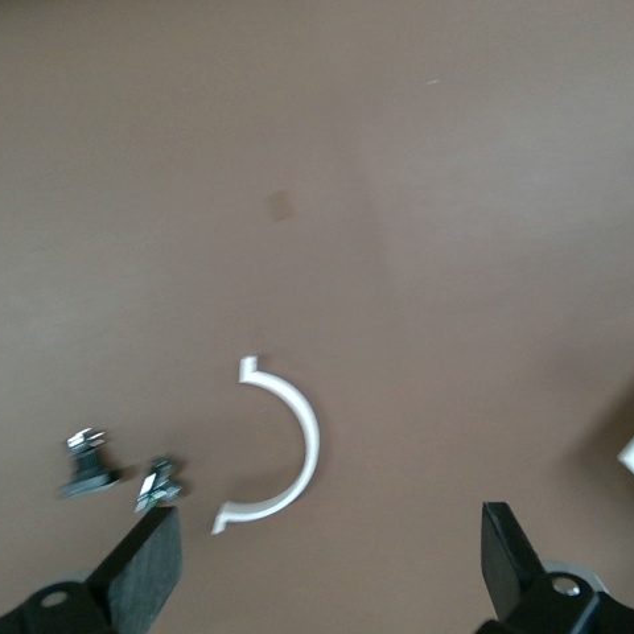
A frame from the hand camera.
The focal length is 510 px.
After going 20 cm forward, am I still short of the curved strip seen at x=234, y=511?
Yes

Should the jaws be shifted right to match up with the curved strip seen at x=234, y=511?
No

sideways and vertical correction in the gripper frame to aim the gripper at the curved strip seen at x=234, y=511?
13.5 cm to the left; 18.0 cm down

